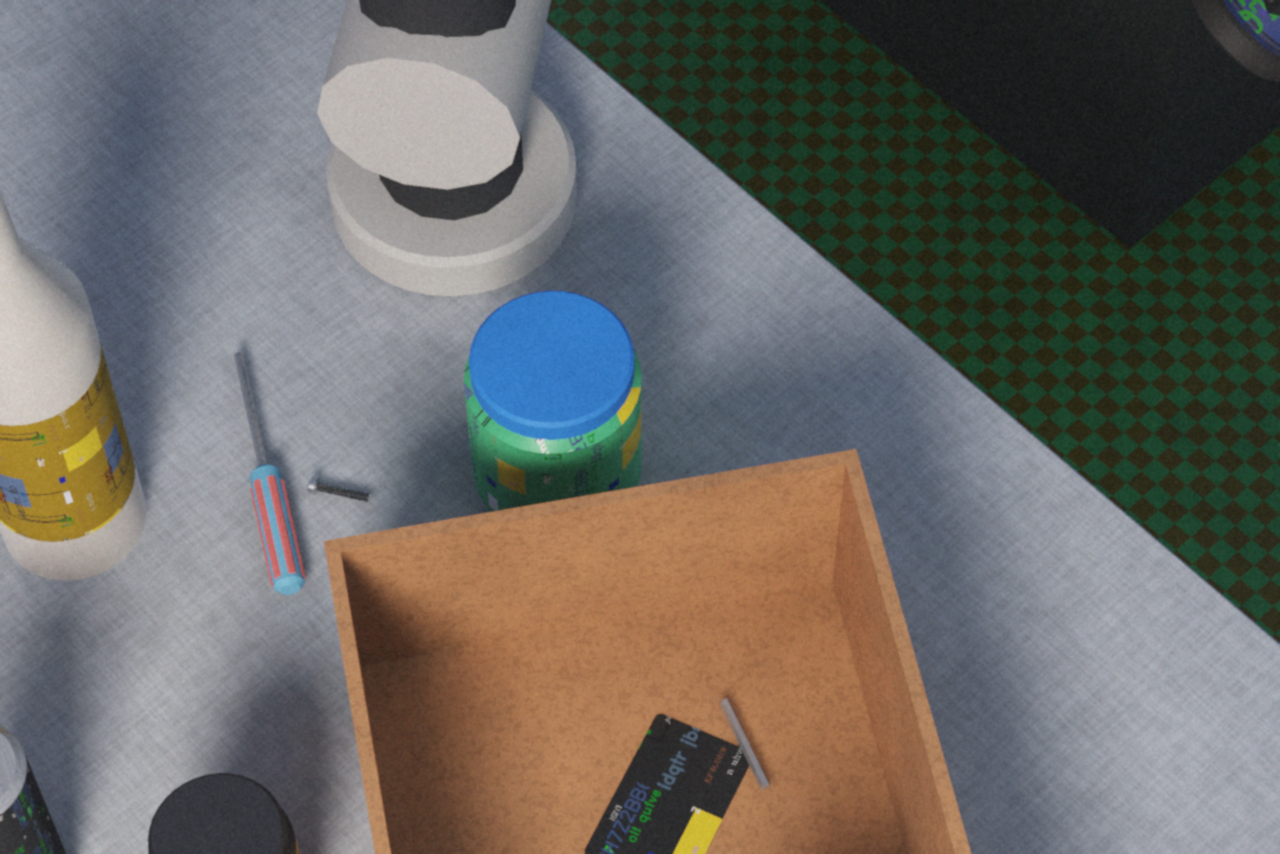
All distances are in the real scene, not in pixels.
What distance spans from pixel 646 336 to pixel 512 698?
0.233 m

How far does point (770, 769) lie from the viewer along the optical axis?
4.683 feet

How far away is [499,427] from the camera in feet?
4.689

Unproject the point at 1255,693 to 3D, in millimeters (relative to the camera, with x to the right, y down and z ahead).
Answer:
(311, 135, 1453)

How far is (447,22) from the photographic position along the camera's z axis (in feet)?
4.695

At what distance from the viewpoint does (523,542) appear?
1388 millimetres

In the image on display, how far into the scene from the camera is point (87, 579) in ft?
4.887

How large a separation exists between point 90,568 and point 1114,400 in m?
1.261

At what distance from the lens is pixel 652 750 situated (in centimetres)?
143.2

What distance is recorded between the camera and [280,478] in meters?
1.508

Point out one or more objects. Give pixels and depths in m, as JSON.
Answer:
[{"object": "screwdriver", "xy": [271, 506], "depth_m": 1.493}]

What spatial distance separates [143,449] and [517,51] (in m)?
0.294

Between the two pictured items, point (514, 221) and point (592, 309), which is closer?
point (592, 309)

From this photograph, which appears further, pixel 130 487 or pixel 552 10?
pixel 552 10

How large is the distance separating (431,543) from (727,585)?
0.570ft

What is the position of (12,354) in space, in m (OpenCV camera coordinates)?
(-0.289, -0.033, 1.324)

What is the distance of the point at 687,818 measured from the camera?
55.61 inches

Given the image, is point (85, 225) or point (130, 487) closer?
point (130, 487)
